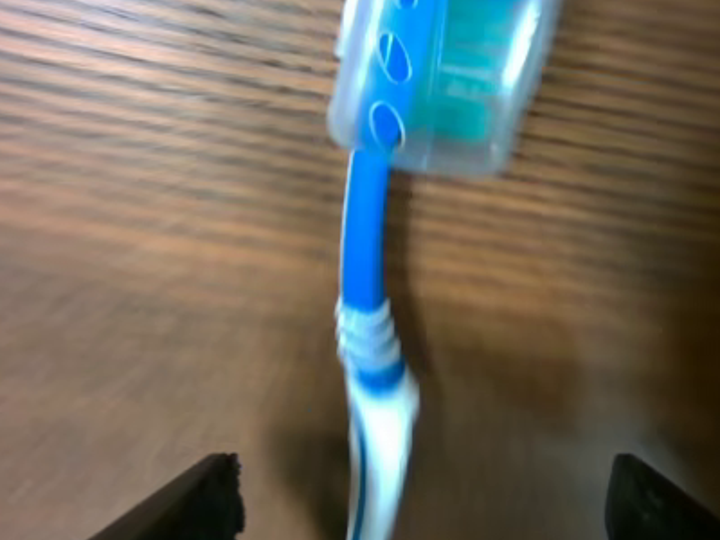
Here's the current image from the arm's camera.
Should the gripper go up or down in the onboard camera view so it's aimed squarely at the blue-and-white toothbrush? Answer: Up.
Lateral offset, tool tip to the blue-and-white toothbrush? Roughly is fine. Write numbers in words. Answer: Right: four millimetres.
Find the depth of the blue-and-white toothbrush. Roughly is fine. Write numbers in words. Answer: Sixty-six millimetres.
